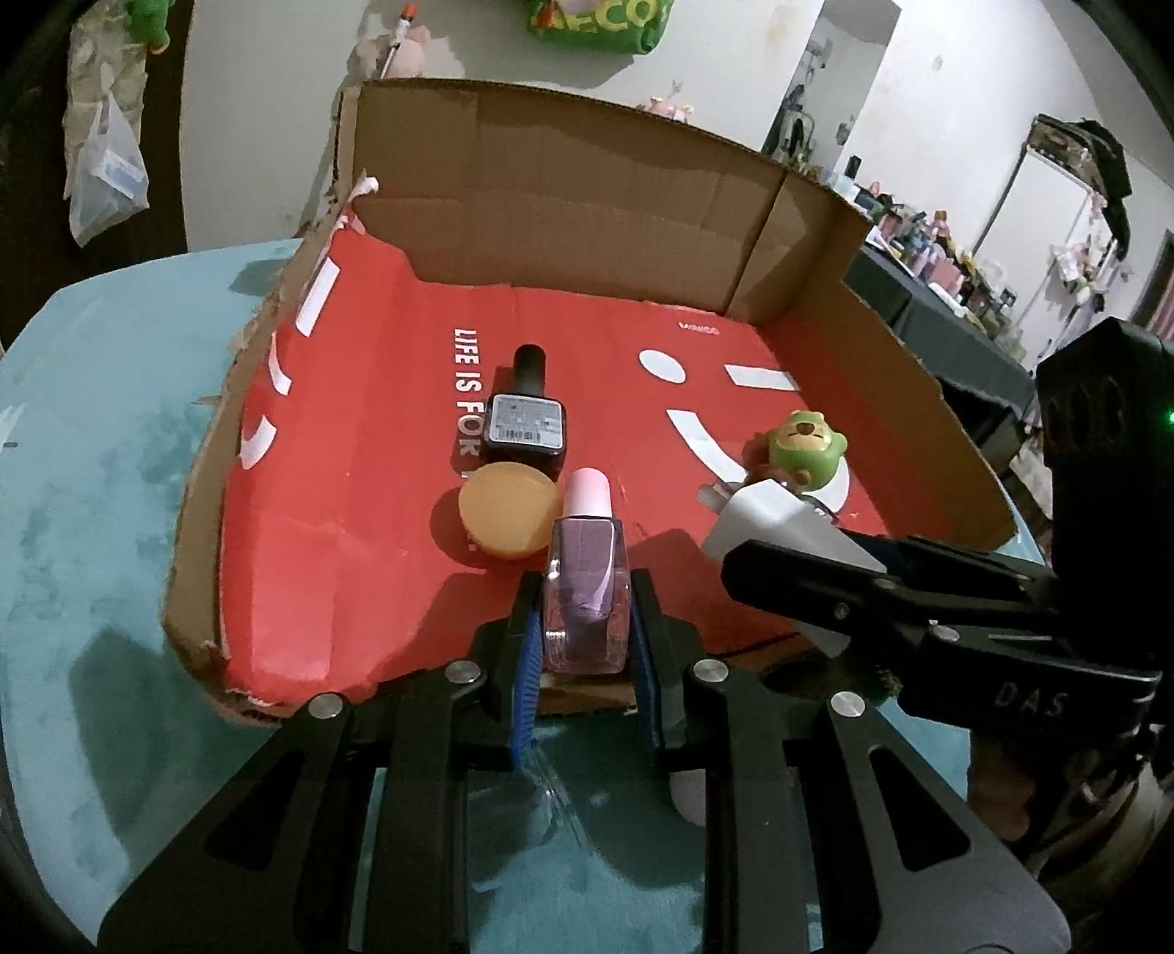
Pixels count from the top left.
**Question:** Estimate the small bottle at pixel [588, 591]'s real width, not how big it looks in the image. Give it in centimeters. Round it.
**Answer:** Best guess: 2 centimeters.

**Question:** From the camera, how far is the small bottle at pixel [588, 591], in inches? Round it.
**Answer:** Approximately 4 inches.

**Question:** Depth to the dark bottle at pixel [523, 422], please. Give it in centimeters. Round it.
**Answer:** It's roughly 18 centimeters from the lens.

